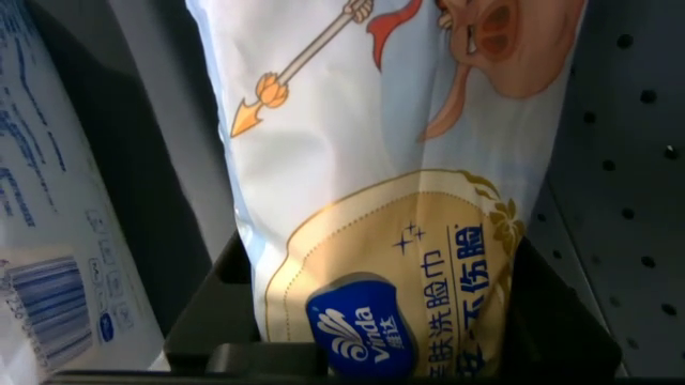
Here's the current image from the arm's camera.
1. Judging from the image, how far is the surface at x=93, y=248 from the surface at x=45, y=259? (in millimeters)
27 mm
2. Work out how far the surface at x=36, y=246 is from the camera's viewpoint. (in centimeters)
9.4 cm
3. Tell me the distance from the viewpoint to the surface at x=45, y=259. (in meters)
0.096 m
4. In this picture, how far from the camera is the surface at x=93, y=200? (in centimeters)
13.6 cm
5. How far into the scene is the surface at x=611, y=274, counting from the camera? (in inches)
7.7 in
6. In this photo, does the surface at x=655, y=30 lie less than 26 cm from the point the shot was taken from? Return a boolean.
True
